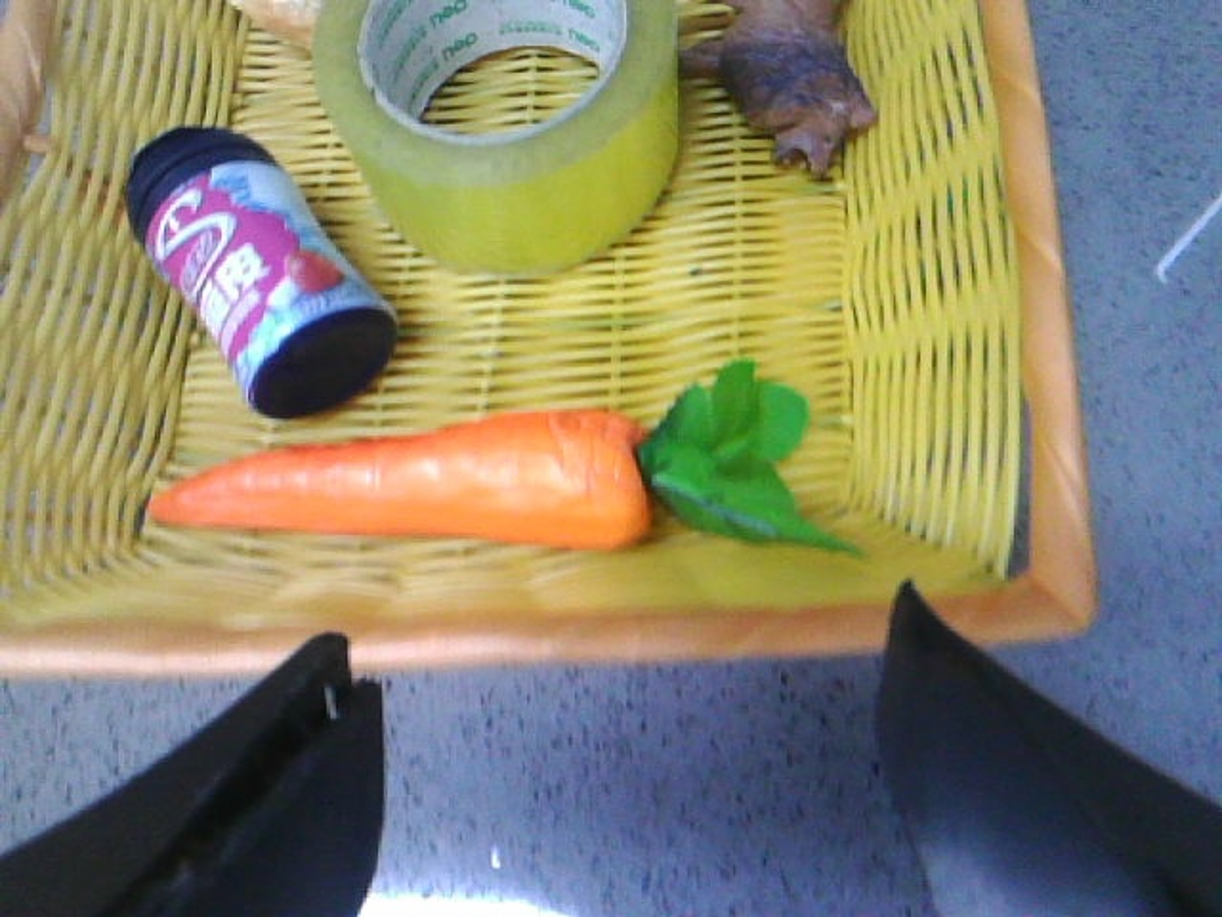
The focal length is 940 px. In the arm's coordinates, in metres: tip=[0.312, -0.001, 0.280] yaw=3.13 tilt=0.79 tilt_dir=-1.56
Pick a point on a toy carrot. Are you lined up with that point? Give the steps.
Toy carrot: pixel (411, 480)
Where the gripper would land if lowered vertically: (642, 792)
Gap right in the image: about -0.060 m
Gap up in the image: about 0.075 m
Image right, in the arm's axes = (cos(yaw), sin(yaw)) = (cos(3.13), sin(3.13)) = (-1.000, 0.012)
Image up, in the arm's axes = (-sin(yaw), cos(yaw)) = (-0.012, -1.000)
Move = gap right * image right + gap up * image up = -0.060 * (-1.000, 0.012) + 0.075 * (-0.012, -1.000) = (0.059, -0.076) m
Goal = tip + move = (0.312, -0.001) + (0.059, -0.076) = (0.371, -0.077) m
Length of the move = sqrt(0.059^2 + (-0.076)^2) = 0.096 m
Lined up (within 0.02 m)? 0.096 >= 0.02, so no
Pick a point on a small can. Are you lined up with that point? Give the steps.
Small can: pixel (258, 266)
Where the gripper would land if lowered vertically: (642, 792)
Gap right in the image: about -0.102 m
Gap up in the image: about 0.133 m
Image right, in the arm's axes = (cos(yaw), sin(yaw)) = (cos(3.13), sin(3.13)) = (-1.000, 0.012)
Image up, in the arm's axes = (-sin(yaw), cos(yaw)) = (-0.012, -1.000)
Move = gap right * image right + gap up * image up = -0.102 * (-1.000, 0.012) + 0.133 * (-0.012, -1.000) = (0.100, -0.134) m
Goal = tip + move = (0.312, -0.001) + (0.100, -0.134) = (0.412, -0.135) m
Length of the move = sqrt(0.100^2 + (-0.134)^2) = 0.167 m
Lined up (within 0.02 m)? 0.167 >= 0.02, so no
